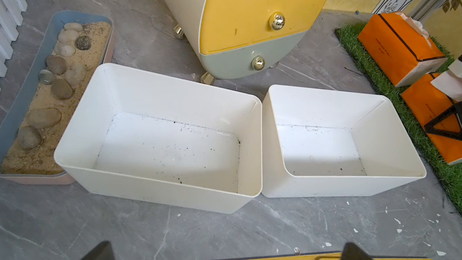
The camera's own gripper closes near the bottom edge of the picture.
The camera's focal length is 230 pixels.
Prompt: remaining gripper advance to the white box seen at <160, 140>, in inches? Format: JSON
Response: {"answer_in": 9.6}

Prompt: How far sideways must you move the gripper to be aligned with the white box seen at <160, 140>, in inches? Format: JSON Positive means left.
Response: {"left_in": 3.8}

